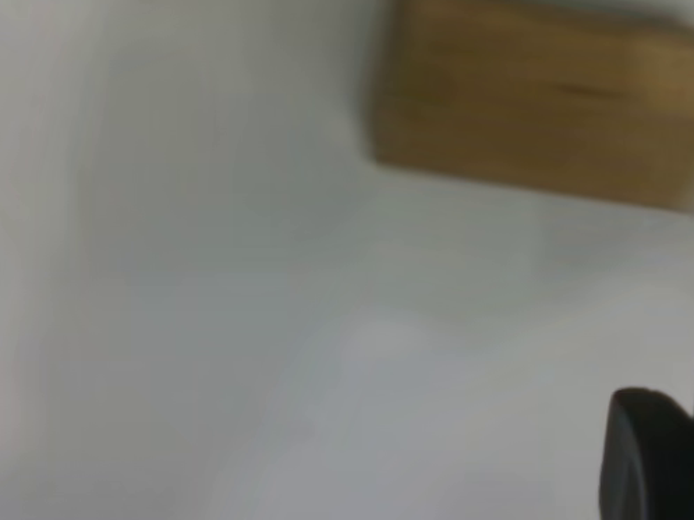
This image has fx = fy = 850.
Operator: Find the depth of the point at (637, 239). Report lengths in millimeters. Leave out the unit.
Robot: 211
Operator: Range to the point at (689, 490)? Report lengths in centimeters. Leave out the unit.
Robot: 9.5
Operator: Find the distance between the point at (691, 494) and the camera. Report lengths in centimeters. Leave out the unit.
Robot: 9.5
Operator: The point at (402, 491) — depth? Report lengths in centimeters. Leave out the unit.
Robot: 24.2
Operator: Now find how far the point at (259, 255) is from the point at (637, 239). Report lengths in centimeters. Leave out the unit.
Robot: 9.4
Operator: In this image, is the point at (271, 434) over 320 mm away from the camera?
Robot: No
